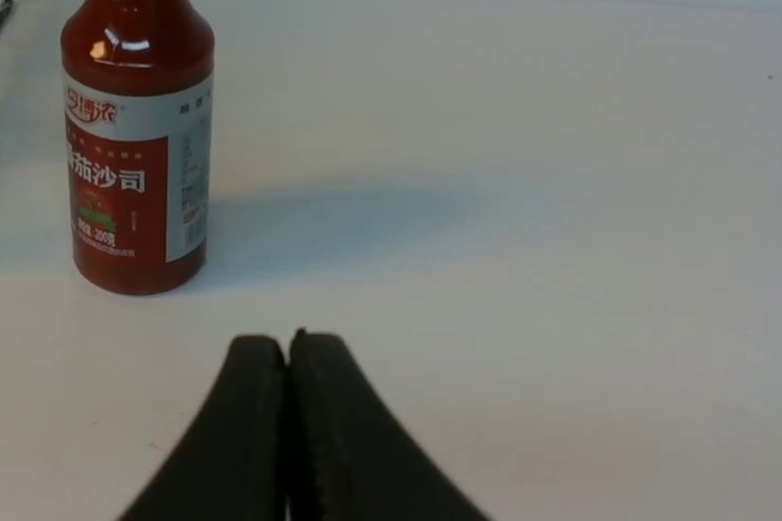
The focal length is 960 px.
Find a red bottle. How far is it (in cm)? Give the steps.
Pixel: (137, 106)
Endpoints: (61, 44), (213, 44)
Span in the image = 213 − 61 = 152 px
Physical span ≈ 4.9 cm
Depth = focal length × physical span ÷ span in the image = 960 × 4.9 ÷ 152 = 30.9 cm
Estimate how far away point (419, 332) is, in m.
0.347
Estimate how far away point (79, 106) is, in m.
0.312
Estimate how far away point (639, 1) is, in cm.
57.8
